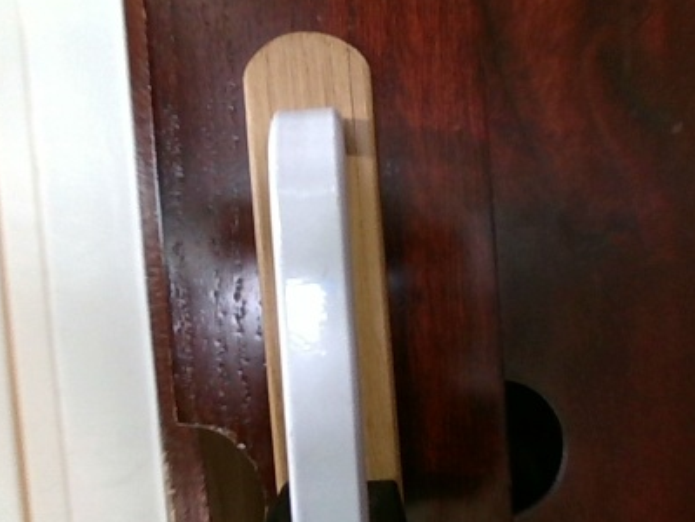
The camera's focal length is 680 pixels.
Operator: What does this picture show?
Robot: A glossy pale bar, which looks like a handle, is mounted on a light wooden strip with a rounded end, against a dark reddish-brown wood surface.
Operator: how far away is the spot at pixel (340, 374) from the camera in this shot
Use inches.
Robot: 4.8 inches or so.
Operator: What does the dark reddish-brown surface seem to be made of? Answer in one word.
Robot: Wood
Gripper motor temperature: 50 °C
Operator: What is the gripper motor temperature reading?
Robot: 50 °C
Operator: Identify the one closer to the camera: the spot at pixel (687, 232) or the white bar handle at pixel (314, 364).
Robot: Pretty sure it's the white bar handle at pixel (314, 364).
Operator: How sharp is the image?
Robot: Slightly soft and grainy
